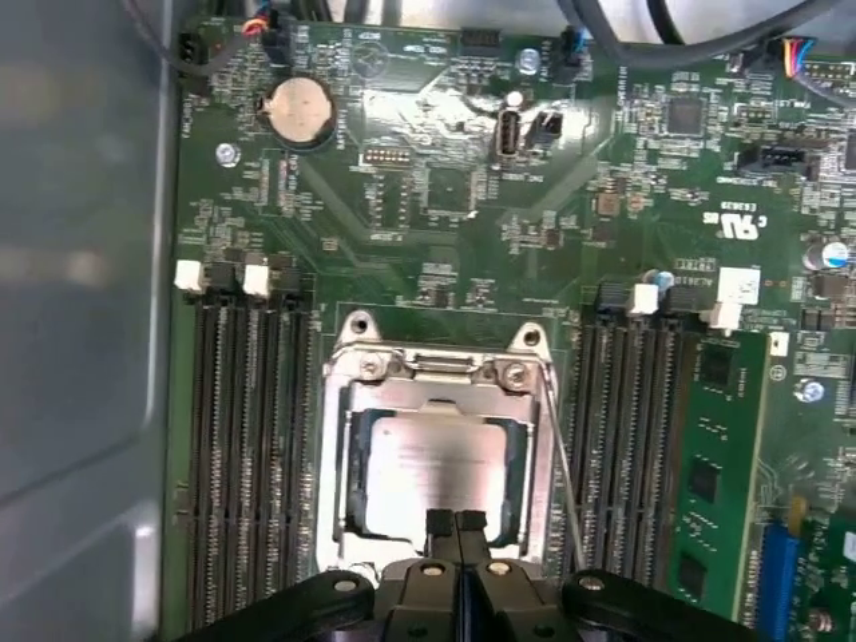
Measured in 3D, the distance from the coin battery @ x=301, y=110 to the motherboard @ x=442, y=201 is 2 inches.
The coin battery @ x=301, y=110 is at a depth of 6 inches.
The distance from the cpu cover @ x=442, y=391 to the green memory module @ x=709, y=483 is 3 inches.
